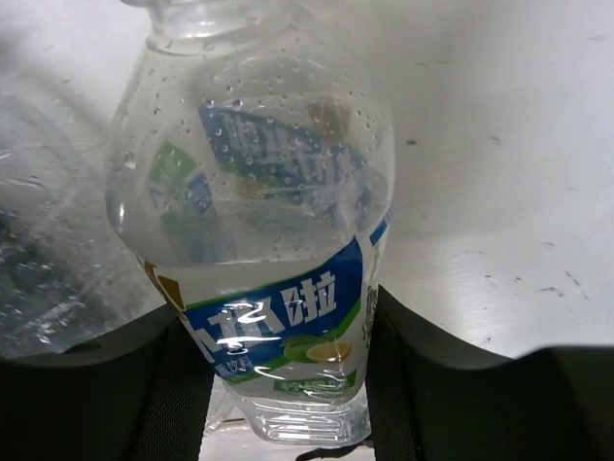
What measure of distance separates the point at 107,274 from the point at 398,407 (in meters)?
0.169

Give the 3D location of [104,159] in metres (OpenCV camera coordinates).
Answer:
(-0.074, -0.026, 0.138)

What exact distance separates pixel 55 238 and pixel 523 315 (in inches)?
9.55

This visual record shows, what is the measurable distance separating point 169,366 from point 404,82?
101 millimetres

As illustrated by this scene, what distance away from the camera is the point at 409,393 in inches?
2.73

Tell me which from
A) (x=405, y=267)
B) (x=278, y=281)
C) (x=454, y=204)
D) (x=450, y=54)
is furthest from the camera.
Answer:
(x=405, y=267)

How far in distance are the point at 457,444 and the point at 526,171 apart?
112 millimetres

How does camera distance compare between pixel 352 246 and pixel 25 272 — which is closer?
pixel 352 246

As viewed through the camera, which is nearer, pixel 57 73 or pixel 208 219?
pixel 208 219

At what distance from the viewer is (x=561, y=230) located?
0.157 m

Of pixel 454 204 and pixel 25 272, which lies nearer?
pixel 454 204

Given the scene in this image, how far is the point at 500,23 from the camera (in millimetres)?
101

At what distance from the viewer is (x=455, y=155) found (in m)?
0.132

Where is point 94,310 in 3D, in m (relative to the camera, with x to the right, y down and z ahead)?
(-0.124, 0.047, 0.220)

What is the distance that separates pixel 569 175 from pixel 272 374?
0.125 m

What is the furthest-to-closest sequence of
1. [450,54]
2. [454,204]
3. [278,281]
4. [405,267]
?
[405,267]
[454,204]
[450,54]
[278,281]

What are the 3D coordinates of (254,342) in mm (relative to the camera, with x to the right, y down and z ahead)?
(-13, 27, 92)

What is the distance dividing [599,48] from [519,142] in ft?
0.105

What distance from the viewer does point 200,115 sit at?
0.363 ft

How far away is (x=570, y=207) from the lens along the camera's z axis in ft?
0.486

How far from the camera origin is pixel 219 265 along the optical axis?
80mm

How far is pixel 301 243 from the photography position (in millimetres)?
79

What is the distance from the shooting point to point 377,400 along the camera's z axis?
4.07 inches
